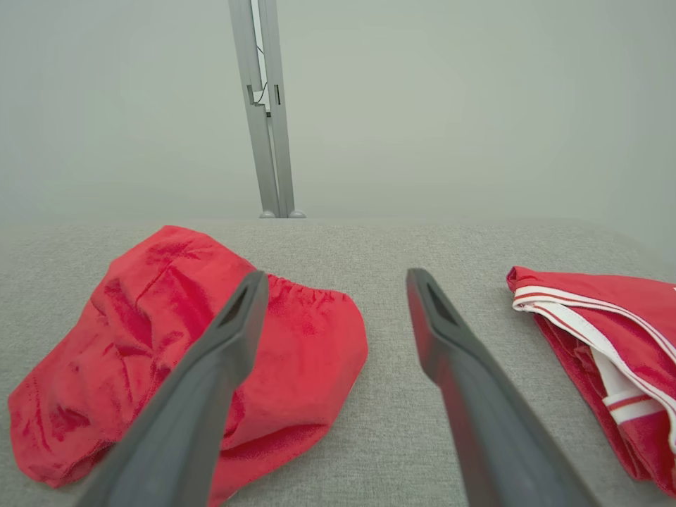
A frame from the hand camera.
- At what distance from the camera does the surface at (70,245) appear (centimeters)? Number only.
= 41.4
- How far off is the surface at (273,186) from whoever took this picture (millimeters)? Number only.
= 757
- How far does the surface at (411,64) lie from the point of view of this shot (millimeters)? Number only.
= 619
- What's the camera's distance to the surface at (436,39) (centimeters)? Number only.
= 59.7
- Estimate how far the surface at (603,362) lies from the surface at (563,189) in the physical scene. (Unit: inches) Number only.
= 24.2
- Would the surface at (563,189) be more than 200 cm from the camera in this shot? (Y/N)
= N.
